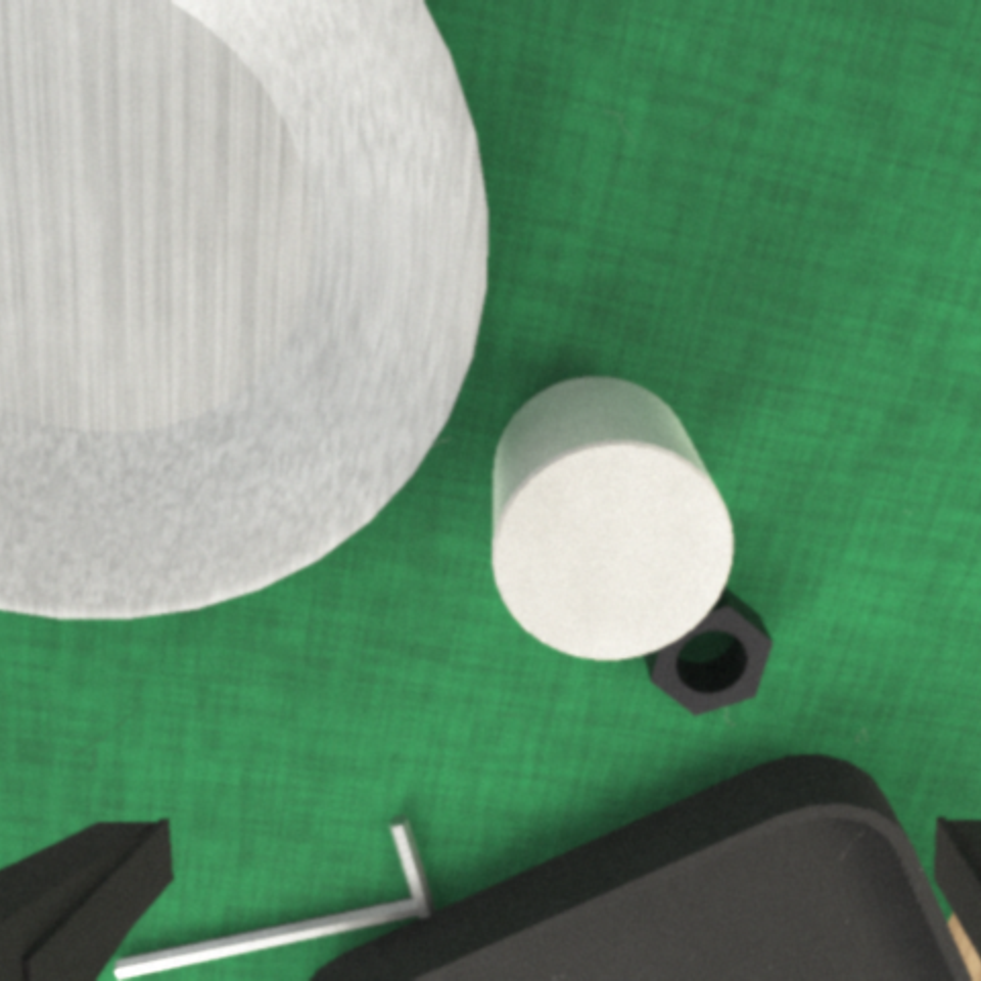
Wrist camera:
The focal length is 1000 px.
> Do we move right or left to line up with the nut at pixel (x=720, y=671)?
Confirmed: right.
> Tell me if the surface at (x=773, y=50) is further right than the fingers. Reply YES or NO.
YES
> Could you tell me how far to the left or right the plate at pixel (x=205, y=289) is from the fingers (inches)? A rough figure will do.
It comes to 3 inches to the left.
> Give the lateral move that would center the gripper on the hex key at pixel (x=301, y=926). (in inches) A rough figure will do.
3 inches to the left, more or less.
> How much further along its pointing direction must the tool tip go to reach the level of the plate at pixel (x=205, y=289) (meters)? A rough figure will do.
0.08 meters forward.
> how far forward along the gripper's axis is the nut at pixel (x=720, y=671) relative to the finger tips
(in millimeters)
About 116 millimeters, forward only.
